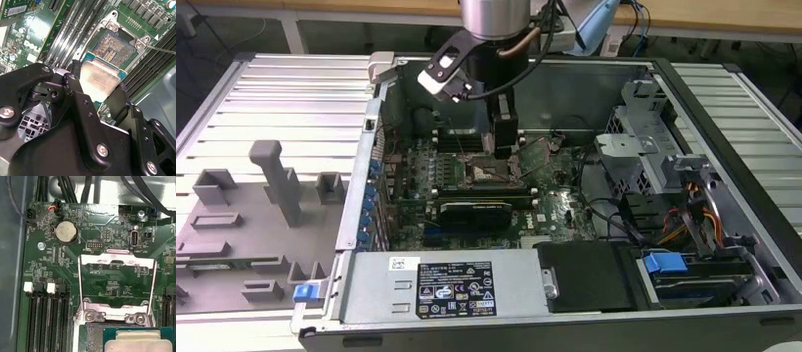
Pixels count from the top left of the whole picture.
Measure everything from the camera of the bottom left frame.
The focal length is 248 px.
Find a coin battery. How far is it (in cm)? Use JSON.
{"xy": [64, 232], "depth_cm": 23.3}
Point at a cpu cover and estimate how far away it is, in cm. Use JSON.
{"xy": [117, 260], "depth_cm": 23.3}
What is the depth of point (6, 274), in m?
0.209
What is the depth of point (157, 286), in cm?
23.4
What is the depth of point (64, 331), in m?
0.228
